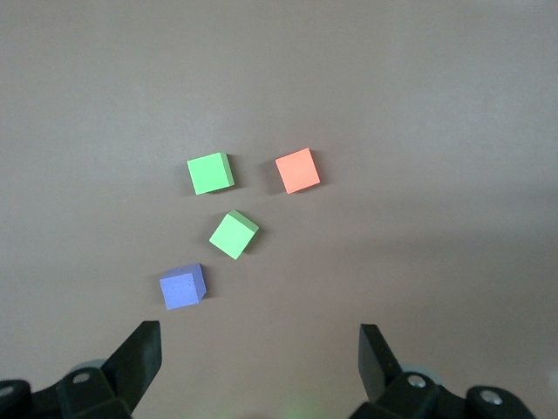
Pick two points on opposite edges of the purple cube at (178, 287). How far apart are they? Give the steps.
Physical size ≈ 7.6 cm
Edge pixels: (162, 291), (203, 281)
Size in pixels = √((203 − 162)² + (291 − 281)²) = 42 px
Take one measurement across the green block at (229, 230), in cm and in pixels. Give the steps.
Physical size ≈ 6.1 cm
Edge pixels: (219, 223), (248, 244)
Size in pixels = √((248 − 219)² + (244 − 223)²) = 36 px
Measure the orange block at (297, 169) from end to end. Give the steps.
Physical size ≈ 6.1 cm
Edge pixels: (292, 154), (304, 188)
Size in pixels = √((304 − 292)² + (188 − 154)²) = 36 px
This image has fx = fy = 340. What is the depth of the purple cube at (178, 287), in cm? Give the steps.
Depth = focal length × physical size ÷ size in pixels = 340 × 7.6 ÷ 42 = 61.5 cm
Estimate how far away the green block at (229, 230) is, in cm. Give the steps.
Depth = focal length × physical size ÷ size in pixels = 340 × 6.1 ÷ 36 = 57.6 cm
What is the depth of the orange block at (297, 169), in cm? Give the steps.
Depth = focal length × physical size ÷ size in pixels = 340 × 6.1 ÷ 36 = 57.6 cm
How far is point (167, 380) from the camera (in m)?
0.705
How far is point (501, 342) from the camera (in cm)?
68.0
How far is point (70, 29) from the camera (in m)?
0.609
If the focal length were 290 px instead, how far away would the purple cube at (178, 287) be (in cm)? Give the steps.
Depth = focal length × physical size ÷ size in pixels = 290 × 7.6 ÷ 42 = 52.5 cm
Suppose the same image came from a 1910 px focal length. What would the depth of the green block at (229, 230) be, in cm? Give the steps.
Depth = focal length × physical size ÷ size in pixels = 1910 × 6.1 ÷ 36 = 323.6 cm
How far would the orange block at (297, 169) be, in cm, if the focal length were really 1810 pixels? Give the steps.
Depth = focal length × physical size ÷ size in pixels = 1810 × 6.1 ÷ 36 = 306.7 cm
